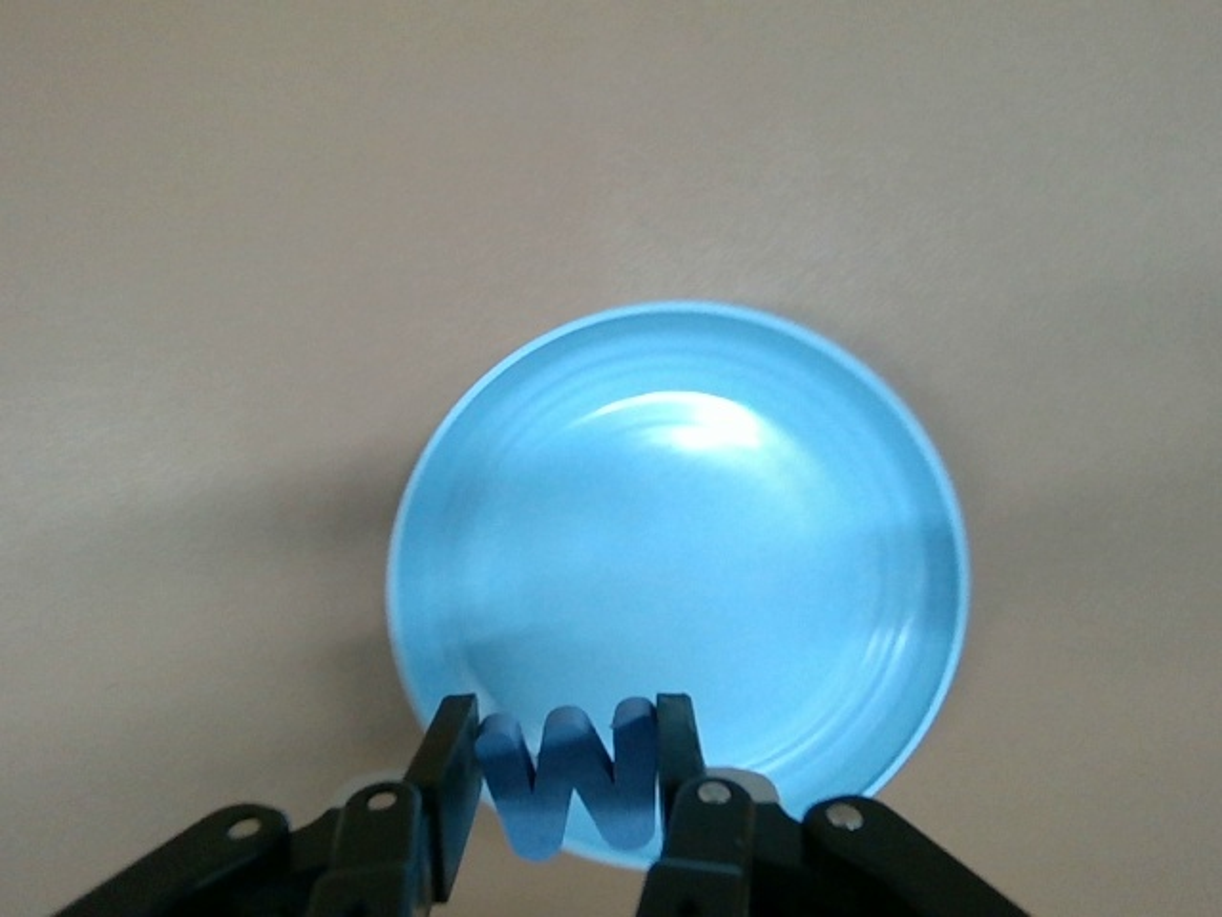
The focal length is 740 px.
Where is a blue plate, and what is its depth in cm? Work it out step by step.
Location: (680, 497)
Edge pixels: (415, 470), (966, 612)
Apparent size = √((966 − 415)² + (612 − 470)²) = 569 px
Real size ≈ 19.2 cm
Depth = focal length × real size ÷ apparent size = 740 × 19.2 ÷ 569 = 25.0 cm
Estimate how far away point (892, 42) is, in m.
0.261
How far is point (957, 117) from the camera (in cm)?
26.3
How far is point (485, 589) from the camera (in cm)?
26.9
